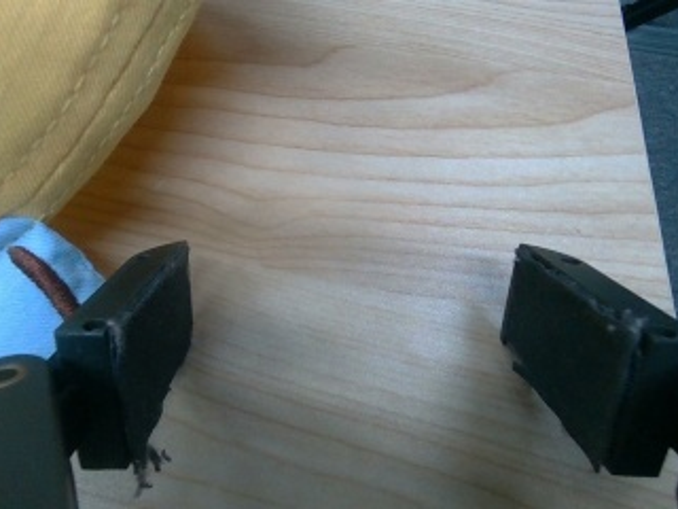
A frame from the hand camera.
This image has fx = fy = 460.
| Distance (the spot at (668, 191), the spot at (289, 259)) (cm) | 104.2 |
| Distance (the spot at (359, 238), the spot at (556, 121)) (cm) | 7.4 |
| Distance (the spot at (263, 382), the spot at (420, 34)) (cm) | 12.7 |
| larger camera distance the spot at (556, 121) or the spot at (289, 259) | spot at (556, 121) |
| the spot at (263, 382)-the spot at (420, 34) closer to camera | spot at (263, 382) |
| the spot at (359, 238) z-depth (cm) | 11.8 |
